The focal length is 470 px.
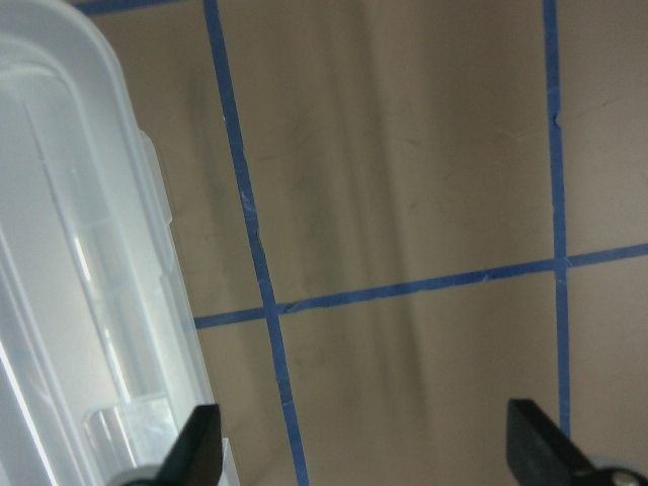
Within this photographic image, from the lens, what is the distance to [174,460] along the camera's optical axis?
113 mm

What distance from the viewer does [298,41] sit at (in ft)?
1.088

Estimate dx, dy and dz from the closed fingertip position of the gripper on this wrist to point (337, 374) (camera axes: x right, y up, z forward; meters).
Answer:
(-0.002, -0.052, 0.235)

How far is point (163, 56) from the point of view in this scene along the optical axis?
0.329m

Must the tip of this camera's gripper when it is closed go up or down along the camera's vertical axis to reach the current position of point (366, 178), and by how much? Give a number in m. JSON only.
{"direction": "up", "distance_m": 0.106}

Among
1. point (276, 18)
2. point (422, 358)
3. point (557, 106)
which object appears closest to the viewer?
point (276, 18)

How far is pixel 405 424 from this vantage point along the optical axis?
410 mm

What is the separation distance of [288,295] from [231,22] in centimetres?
20.4

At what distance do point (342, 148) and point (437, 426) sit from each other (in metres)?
0.255

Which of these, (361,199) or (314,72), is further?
(361,199)

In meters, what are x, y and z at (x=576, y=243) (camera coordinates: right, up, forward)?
(0.202, 0.000, 0.379)

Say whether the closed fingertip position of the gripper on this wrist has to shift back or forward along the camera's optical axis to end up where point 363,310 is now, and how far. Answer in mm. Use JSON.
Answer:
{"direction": "forward", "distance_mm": 223}

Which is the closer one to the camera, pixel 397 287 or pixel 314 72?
pixel 314 72

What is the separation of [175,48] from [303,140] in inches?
4.27

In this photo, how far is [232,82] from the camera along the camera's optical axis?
13.21 inches

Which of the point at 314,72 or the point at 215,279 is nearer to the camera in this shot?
the point at 314,72

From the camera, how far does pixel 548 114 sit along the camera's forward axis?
35.3 cm

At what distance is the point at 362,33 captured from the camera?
0.333 m

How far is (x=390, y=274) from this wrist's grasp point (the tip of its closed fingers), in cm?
22.3

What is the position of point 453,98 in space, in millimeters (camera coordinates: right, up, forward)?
(93, 106, 347)

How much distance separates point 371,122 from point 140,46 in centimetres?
17.0

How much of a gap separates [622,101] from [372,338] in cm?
26.5

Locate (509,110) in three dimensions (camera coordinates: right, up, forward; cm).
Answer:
(13.7, 9.9, 35.1)

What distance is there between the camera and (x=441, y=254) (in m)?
0.375

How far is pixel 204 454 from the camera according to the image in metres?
0.126

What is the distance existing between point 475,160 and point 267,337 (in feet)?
0.705

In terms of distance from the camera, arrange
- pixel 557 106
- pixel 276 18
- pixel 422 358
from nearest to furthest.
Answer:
pixel 276 18
pixel 557 106
pixel 422 358
